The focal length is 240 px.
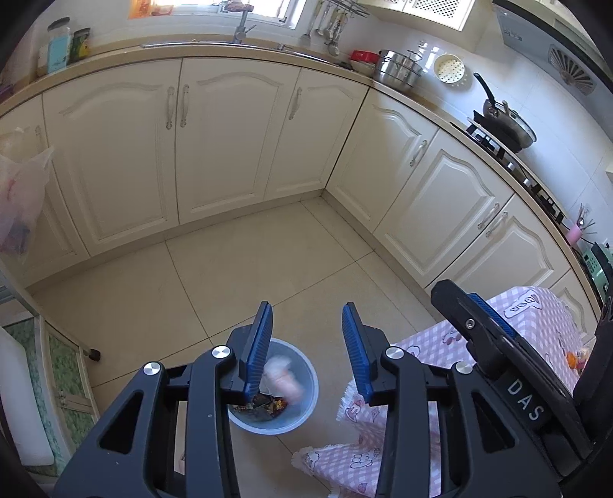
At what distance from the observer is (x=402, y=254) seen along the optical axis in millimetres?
1132

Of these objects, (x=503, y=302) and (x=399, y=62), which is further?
(x=399, y=62)

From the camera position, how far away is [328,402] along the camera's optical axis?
0.697 meters

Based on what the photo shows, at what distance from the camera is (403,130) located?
898 mm

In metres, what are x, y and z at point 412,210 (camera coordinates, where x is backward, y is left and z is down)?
(-1.012, -0.492, -0.179)

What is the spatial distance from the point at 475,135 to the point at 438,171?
364 mm

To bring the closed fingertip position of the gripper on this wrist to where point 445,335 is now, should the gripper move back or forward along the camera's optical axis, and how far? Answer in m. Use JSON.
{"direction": "forward", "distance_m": 0.249}

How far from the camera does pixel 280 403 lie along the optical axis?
600 mm

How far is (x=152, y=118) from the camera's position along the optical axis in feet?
1.640

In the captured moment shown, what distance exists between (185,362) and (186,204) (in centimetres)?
59.5

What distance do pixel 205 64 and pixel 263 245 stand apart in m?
0.785

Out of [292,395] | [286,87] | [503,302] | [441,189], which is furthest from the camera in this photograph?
[441,189]

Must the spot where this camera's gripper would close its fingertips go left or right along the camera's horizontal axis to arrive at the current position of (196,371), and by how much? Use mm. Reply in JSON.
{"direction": "left", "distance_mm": 36}

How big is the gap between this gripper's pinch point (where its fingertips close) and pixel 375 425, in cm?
34.9

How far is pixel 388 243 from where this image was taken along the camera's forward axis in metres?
1.184

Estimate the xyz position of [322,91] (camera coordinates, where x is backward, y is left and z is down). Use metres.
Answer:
(-0.804, -0.065, -0.640)

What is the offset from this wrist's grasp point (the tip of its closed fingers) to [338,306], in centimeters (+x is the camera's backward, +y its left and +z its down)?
(-84.8, -13.3, 20.5)

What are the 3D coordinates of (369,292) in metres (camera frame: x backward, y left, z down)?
(-1.076, -0.296, 0.204)

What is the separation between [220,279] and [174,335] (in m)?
0.293

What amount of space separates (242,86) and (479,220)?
39.58 inches

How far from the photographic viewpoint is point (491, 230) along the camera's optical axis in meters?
0.736

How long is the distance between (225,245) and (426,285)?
98.0 cm

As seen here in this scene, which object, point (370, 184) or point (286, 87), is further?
point (370, 184)

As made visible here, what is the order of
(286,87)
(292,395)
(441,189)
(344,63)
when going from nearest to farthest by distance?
(292,395), (286,87), (441,189), (344,63)

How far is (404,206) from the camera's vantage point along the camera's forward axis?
1.040 m

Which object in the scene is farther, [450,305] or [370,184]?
[370,184]

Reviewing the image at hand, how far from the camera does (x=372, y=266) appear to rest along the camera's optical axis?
3.932ft
